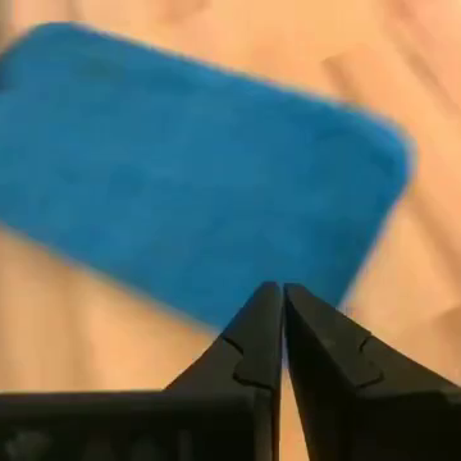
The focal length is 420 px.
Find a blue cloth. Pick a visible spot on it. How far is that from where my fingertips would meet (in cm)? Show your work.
Where the fingertips would meet: pixel (291, 301), depth ≈ 10.9 cm
Blue cloth: pixel (209, 183), depth ≈ 23.2 cm
Ahead = object depth − fingertip depth = 23.2 − 10.9 = 12.3 cm
Right of the fingertips ≈ -3.4 cm
Down from the fingertips ≈ -4.5 cm
Distance = √(ahead² + right² + down²) = √(12.3² + (-3.4)² + (-4.5)²) = 13.5 cm
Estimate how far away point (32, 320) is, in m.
0.230
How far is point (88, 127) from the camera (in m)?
0.263
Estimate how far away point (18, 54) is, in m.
0.297
